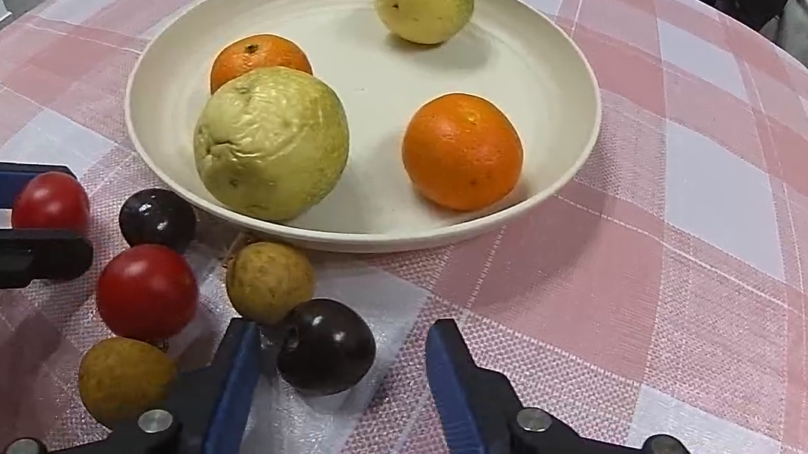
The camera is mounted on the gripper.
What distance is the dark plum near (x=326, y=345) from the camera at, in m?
Around 0.109 m.
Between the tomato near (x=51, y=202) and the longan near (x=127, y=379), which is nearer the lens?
The longan.
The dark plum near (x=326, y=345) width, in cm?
Around 2.5 cm.
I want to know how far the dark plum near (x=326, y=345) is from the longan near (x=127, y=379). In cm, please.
Around 5.1 cm.
